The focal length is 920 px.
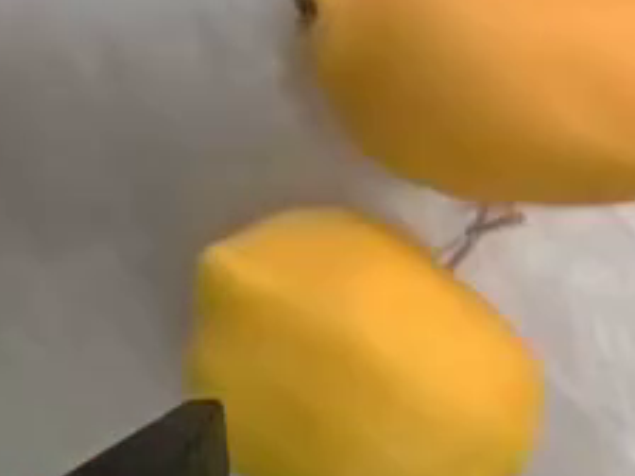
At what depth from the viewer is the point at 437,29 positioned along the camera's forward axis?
14.0 centimetres

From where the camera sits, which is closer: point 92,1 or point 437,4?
point 437,4

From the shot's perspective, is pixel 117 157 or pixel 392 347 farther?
pixel 117 157

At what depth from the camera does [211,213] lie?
18.2cm

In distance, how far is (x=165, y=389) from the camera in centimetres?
19.0

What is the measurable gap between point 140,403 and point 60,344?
0.067 feet

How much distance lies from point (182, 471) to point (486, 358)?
0.254ft

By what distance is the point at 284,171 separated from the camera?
0.600 ft

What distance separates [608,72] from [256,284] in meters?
0.064

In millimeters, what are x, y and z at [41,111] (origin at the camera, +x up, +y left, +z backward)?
(23, 50, -171)

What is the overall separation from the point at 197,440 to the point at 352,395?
0.056m

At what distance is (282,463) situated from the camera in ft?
0.500

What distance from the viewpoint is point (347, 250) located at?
0.498 ft

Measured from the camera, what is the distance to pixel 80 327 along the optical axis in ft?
0.600

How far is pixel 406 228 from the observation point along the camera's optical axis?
0.191 meters

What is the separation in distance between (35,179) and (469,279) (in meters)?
0.090

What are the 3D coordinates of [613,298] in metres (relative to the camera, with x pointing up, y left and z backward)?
(-0.014, -0.068, -0.205)

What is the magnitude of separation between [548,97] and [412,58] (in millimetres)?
22

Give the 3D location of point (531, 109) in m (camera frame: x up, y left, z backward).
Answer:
(0.020, -0.033, -0.142)

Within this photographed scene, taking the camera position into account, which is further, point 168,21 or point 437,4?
point 168,21

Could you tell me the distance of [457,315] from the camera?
0.152 meters
